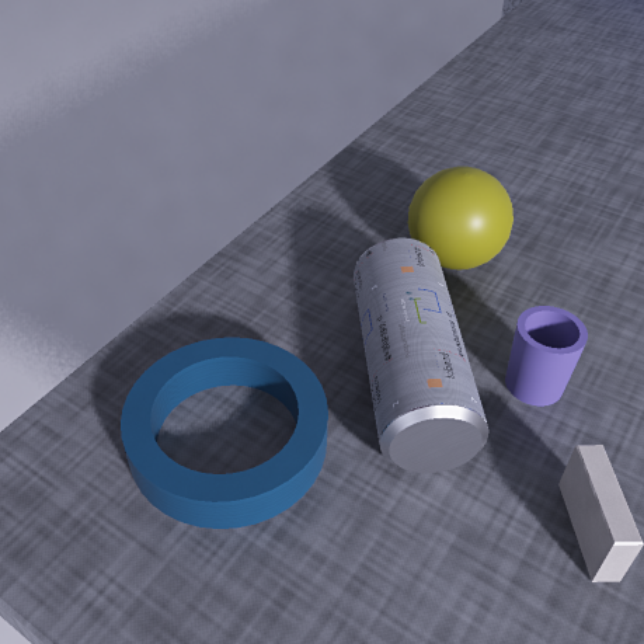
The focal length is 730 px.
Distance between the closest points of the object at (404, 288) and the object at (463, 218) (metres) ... 0.013 m
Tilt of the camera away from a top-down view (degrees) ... 46 degrees
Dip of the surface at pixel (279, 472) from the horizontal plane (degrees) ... 0 degrees
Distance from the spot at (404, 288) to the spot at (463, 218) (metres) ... 0.076 m
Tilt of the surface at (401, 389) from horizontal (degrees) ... 36 degrees
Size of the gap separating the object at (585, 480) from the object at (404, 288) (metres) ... 0.039 m
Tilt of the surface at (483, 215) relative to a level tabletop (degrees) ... 52 degrees
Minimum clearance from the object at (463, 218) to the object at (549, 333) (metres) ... 0.066 m
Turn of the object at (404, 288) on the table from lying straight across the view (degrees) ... 86 degrees
